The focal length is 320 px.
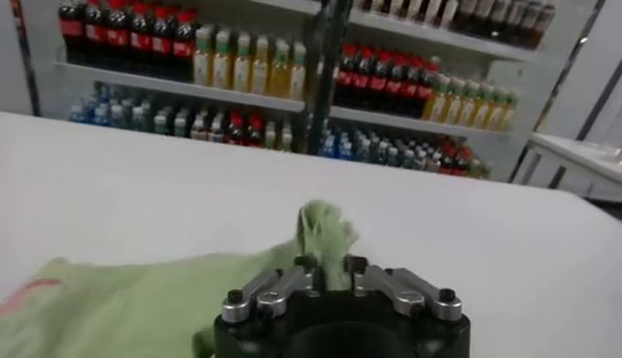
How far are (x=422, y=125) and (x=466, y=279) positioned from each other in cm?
111.2

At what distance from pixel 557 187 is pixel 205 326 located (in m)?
3.033

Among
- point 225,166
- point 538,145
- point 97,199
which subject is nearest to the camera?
point 97,199

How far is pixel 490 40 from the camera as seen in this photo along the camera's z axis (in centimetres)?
132.7

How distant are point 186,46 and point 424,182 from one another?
1.000 meters

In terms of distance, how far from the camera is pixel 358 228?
1.437 feet

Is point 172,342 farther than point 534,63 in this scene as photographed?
No

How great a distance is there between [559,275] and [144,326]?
50.8 cm

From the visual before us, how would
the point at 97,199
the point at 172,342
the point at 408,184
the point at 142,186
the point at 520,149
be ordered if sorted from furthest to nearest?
the point at 520,149
the point at 408,184
the point at 142,186
the point at 97,199
the point at 172,342

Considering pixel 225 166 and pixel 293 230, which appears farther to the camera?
pixel 225 166

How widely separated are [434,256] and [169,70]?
1166 millimetres

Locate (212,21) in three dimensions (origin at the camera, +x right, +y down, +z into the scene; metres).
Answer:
(-0.434, -0.710, 1.396)

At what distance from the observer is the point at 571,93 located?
83.13 inches

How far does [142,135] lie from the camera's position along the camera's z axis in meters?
0.549

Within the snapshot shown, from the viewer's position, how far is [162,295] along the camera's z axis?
26.6cm

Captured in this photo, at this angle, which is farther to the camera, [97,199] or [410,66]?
[410,66]

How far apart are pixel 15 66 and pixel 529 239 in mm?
1896

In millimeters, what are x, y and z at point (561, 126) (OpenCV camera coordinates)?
(1763, -403, 2239)

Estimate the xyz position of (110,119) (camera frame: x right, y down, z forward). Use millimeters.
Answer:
(-784, -253, 1241)

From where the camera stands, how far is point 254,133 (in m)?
1.320

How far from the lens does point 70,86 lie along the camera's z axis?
122.8 centimetres

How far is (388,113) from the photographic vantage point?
137.1 cm

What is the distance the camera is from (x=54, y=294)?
9.60 inches
